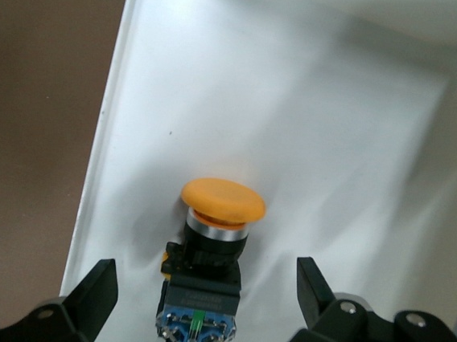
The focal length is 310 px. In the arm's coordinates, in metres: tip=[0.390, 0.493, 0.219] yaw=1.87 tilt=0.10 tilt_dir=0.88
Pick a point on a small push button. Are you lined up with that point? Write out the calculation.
Small push button: pixel (209, 258)
Where the gripper would land: (206, 238)
Error right in the picture ≈ 0.001 m
Error up in the picture ≈ -0.013 m
Picture right, in the arm's axes = (cos(yaw), sin(yaw)) = (cos(1.87), sin(1.87)) = (-0.295, 0.956)
Picture up, in the arm's axes = (-sin(yaw), cos(yaw)) = (-0.956, -0.295)
Move = error right × picture right + error up × picture up = 0.001 × (-0.295, 0.956) + (-0.013) × (-0.956, -0.295) = (0.012, 0.005) m
Goal = tip + move = (0.390, 0.493) + (0.012, 0.005) = (0.402, 0.498) m
Length of the move = √(0.012² + 0.005²) = 0.013 m
Lined up (within 0.02 m)? 0.013 < 0.02, so yes
